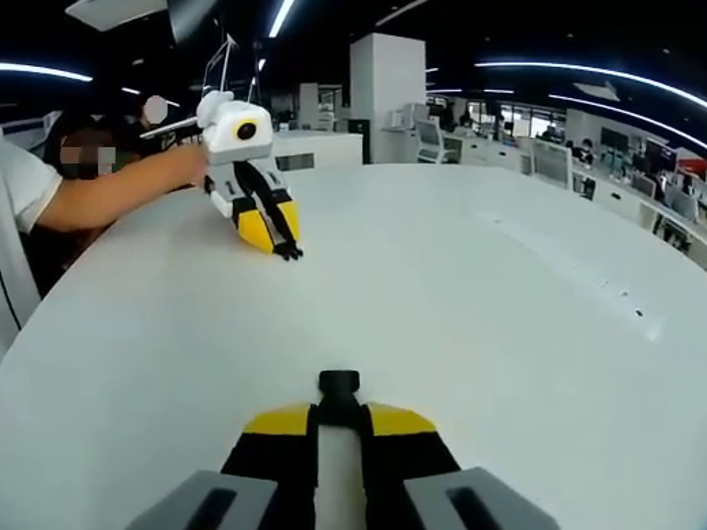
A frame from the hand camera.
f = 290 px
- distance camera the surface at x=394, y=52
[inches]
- 150.3 in.
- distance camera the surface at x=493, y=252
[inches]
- 11.2 in.
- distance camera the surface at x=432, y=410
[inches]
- 4.9 in.
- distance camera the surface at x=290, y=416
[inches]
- 3.7 in.
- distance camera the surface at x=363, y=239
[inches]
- 12.0 in.
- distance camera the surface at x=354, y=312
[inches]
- 7.6 in.
